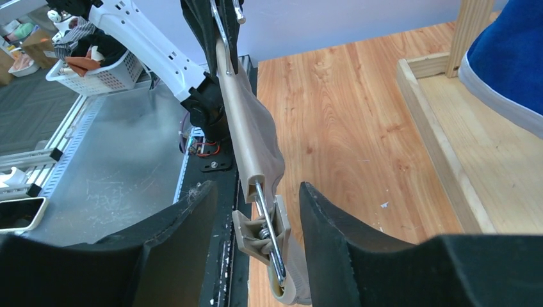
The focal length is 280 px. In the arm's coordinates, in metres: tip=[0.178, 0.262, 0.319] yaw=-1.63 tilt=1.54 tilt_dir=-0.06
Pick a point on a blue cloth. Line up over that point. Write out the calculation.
Blue cloth: at (506, 50)
Going straight down, the gripper lands at: (259, 190)
Gap right in the image ≈ 0.141 m
Gap up in the image ≈ 0.056 m
Image right, in the arm's axes = (cos(yaw), sin(yaw)) = (cos(-1.63), sin(-1.63)) = (-0.059, -0.998)
Image up, in the arm's axes = (-sin(yaw), cos(yaw)) = (0.998, -0.059)
Move = gap right × image right + gap up × image up = 0.141 × (-0.059, -0.998) + 0.056 × (0.998, -0.059) = (0.048, -0.144) m
Target = tip + move = (0.178, 0.262) + (0.048, -0.144) = (0.226, 0.118) m
Distance to move = √(0.048² + (-0.144)²) = 0.152 m
Lined up before moving (within 0.02 m)? 0.152 ≥ 0.02, so no
